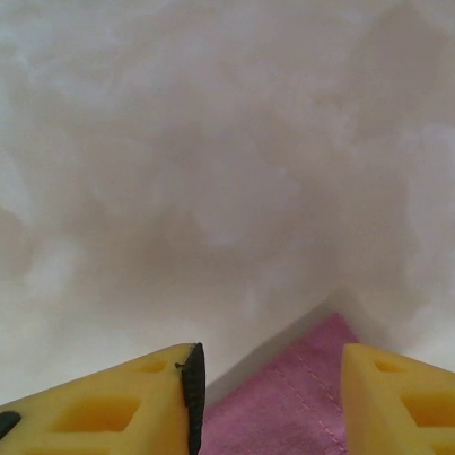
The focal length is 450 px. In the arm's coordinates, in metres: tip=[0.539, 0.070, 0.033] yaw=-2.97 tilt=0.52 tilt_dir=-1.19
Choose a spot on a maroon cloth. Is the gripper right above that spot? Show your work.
Maroon cloth: at (303, 402)
Where the gripper would land: (280, 340)
Gap right in the image ≈ 0.006 m
Gap up in the image ≈ -0.015 m
Image right, in the arm's axes = (cos(yaw), sin(yaw)) = (cos(-2.97), sin(-2.97)) = (-0.985, -0.171)
Image up, in the arm's axes = (-sin(yaw), cos(yaw)) = (0.171, -0.985)
Move = gap right · image right + gap up · image up = 0.006 · (-0.985, -0.171) + (-0.015) · (0.171, -0.985) = (-0.008, 0.014) m
Goal = tip + move = (0.539, 0.070) + (-0.008, 0.014) = (0.531, 0.084) m
Length of the move = √((-0.008)² + 0.014²) = 0.016 m
Lined up (within 0.02 m)? 0.016 < 0.02, so yes
